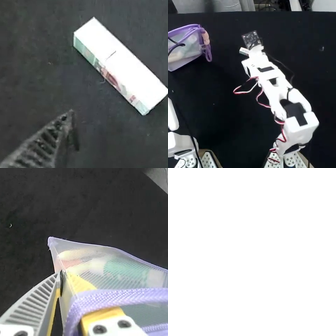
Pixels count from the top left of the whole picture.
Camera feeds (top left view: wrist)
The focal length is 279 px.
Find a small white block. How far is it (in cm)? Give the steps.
Location: (120, 66)
Edges: (81, 27), (157, 104)
Size in pixels = sqrt((157 - 81)**2 + (104 - 27)**2) = 108 px
Physical size ~ 6.9 cm
Depth = focal length * physical size / size in pixels = 279 * 6.9 / 108 = 17.8 cm
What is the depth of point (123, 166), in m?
0.175
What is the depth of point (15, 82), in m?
0.179
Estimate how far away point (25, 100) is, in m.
0.178
